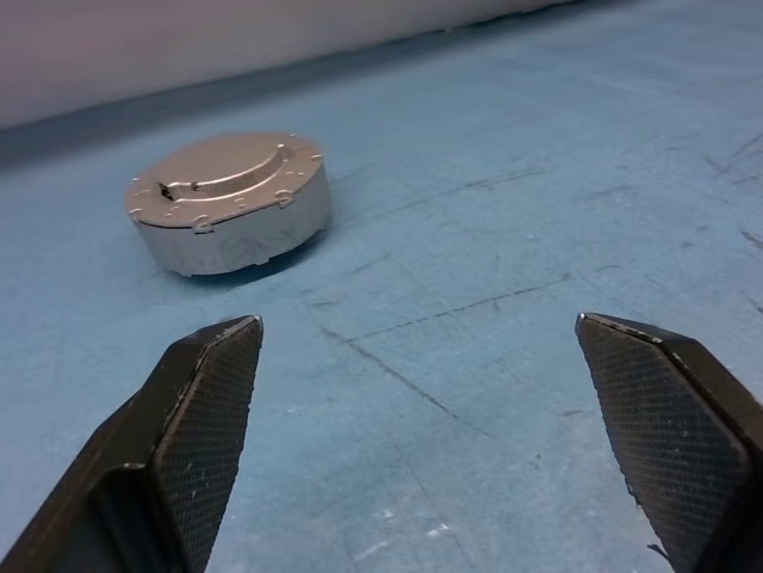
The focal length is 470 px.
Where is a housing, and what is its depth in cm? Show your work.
Location: (239, 233)
Edges: (136, 225), (327, 178)
Apparent span = sqrt((327 - 136)^2 + (225 - 178)^2) = 197 px
True span ≈ 8.8 cm
Distance = focal length * true span / apparent span = 470 * 8.8 / 197 = 21.0 cm
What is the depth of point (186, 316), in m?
0.20
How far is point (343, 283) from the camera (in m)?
0.21
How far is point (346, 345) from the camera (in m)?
0.18
